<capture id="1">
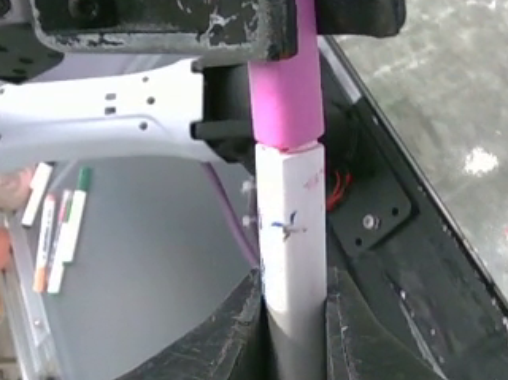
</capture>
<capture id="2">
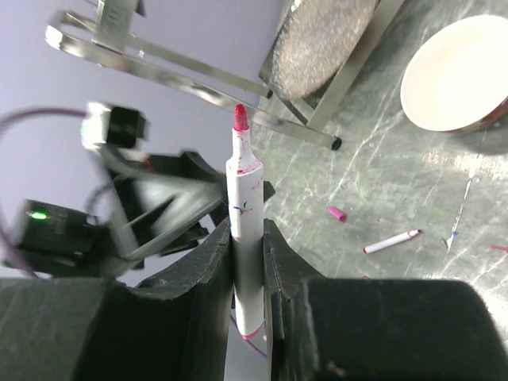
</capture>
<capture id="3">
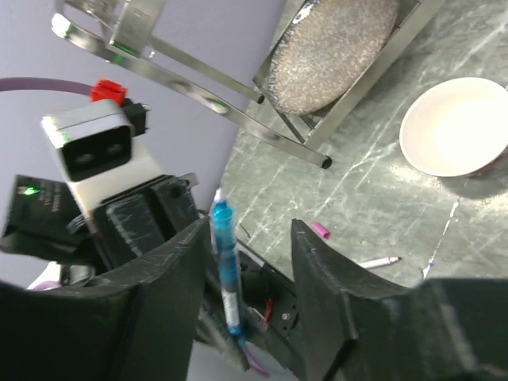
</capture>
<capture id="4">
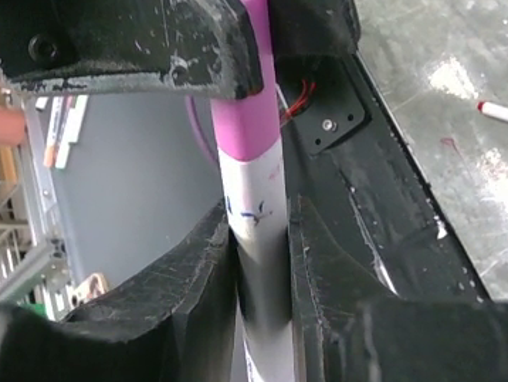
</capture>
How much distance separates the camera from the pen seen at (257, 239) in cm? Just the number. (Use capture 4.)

12.3

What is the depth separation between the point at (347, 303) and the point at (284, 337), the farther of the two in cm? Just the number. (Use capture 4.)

5.8

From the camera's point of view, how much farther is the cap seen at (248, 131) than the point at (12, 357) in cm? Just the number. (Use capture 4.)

7.3

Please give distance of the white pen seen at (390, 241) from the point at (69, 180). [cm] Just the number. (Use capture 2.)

60.4

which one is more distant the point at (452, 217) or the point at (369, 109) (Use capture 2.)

point at (369, 109)

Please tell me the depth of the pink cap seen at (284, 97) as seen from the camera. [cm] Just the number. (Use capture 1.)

10.0

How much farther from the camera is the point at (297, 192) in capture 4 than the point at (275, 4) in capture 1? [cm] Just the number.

44.6

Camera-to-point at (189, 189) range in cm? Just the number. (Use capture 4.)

64.5

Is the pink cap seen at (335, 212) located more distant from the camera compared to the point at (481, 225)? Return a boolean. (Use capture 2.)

true

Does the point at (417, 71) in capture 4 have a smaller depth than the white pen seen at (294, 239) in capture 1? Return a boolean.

false

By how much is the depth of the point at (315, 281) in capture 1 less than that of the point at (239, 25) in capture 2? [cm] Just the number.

60.2

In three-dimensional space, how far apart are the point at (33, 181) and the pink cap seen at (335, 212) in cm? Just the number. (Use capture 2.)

57.0

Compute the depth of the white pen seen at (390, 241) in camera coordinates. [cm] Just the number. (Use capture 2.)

40.7

